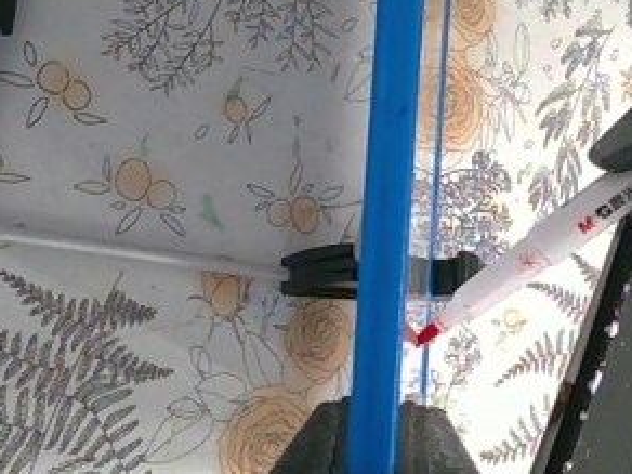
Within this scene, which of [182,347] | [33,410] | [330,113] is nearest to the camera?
[33,410]

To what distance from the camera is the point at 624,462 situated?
1.299 ft

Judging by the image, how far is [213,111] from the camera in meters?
0.308

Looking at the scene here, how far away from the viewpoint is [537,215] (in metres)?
0.380

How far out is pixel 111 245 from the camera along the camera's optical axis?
0.283 m

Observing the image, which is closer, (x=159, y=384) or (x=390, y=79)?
(x=390, y=79)

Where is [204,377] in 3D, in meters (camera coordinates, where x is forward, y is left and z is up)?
(0.298, 0.035, -0.045)

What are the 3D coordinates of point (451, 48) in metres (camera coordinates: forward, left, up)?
(0.362, -0.053, 0.072)

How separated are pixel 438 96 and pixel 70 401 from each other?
0.574 feet

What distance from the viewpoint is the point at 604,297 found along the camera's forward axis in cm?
39.7

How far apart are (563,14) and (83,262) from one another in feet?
0.761

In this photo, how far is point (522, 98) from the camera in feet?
1.248

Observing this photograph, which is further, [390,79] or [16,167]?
[16,167]

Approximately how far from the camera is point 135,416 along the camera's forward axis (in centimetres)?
28.6

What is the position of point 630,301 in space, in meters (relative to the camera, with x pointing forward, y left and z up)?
(0.405, -0.141, -0.029)

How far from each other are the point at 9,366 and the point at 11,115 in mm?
71

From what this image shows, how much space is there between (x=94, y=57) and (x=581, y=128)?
0.210 m

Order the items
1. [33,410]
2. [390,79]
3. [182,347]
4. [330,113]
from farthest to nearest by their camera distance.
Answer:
[330,113]
[182,347]
[33,410]
[390,79]

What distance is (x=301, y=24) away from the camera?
327 millimetres

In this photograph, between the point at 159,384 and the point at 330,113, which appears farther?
the point at 330,113

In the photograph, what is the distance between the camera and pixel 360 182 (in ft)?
1.098

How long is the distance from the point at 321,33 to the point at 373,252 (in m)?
0.234

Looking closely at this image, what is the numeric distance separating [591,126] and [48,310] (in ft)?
0.800
